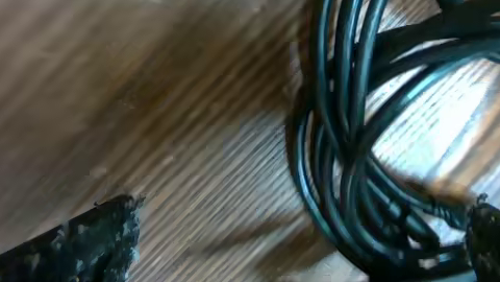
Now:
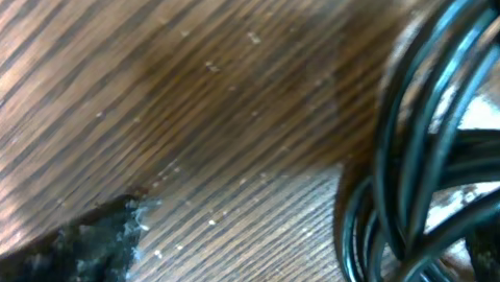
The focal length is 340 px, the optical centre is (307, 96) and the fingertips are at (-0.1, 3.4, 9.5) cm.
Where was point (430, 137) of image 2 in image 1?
[356, 45]
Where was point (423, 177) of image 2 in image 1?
[355, 80]
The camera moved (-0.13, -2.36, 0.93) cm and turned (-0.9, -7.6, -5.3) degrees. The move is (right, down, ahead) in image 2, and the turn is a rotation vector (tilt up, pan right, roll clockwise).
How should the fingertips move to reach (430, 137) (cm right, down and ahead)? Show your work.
Match in image 1: (356, 45)
Lens distortion: small
With the camera's turn undone = (356, 45) rotated by (0.9, 7.6, 5.3) degrees = (408, 45)
Disparity in y = 45 − 137 = -92 px
Pixels from centre = 45 − 96 = -51 px
Depth = (focal length × move down − pixels from centre × move ahead) / disparity = (340 × (-2.36) − (-51) × 0.93) / (-92) = (-802.4 − (-47.43)) / (-92) = -754.97 / (-92) = 8.2 cm
Right of the camera = (x − centre x) × depth / focal length = (430 − 307) × 8.2 / 340 = 3.0 cm
Down from the camera = (y − centre y) × depth / focal length = (137 − 96) × 8.2 / 340 = 1.0 cm
Offset = (right, down, depth) − fingertips = (3.0, 1.0, 8.2) − (-0.1, 3.4, 9.5) = (3.1, -2.4, -1.3) cm
Between the fingers? no
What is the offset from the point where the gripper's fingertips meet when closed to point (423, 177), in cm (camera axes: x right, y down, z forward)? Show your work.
Match in image 1: (355, 80)
Lens distortion: small
With the camera's turn undone = (355, 80) rotated by (0.9, 7.6, 5.3) degrees = (404, 81)
Disparity in y = 81 − 177 = -96 px
Pixels from centre = 81 − 96 = -15 px
Depth = (focal length × move down − pixels from centre × move ahead) / disparity = (340 × (-2.36) − (-15) × 0.93) / (-96) = (-802.4 − (-13.95)) / (-96) = -788.45 / (-96) = 8.2 cm
Right of the camera = (x − centre x) × depth / focal length = (423 − 307) × 8.2 / 340 = 2.8 cm
Down from the camera = (y − centre y) × depth / focal length = (177 − 96) × 8.2 / 340 = 2.0 cm
Offset = (right, down, depth) − fingertips = (2.8, 2.0, 8.2) − (-0.1, 3.4, 9.5) = (2.9, -1.4, -1.3) cm
Between the fingers? no
